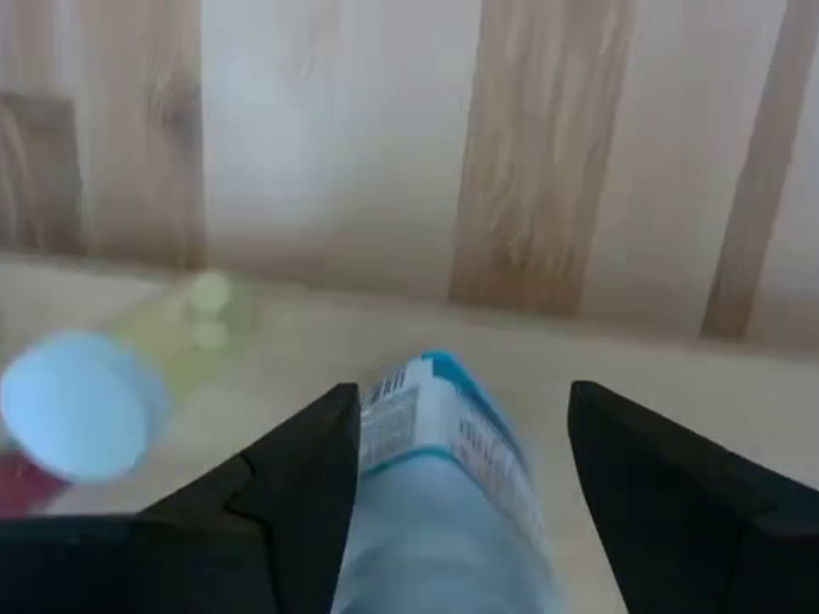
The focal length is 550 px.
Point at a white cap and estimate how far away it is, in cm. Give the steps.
Position in the image: (84, 399)
Endpoints: (22, 355), (142, 456)
Size in pixels = sqrt((142 - 22)^2 + (456 - 355)^2) = 157 px
Actual size: about 2.6 cm
Depth = focal length * actual size / size in pixels = 550 * 2.6 / 157 = 9.1 cm
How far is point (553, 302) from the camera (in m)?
0.196
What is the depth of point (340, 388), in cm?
10.3
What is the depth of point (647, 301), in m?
0.194
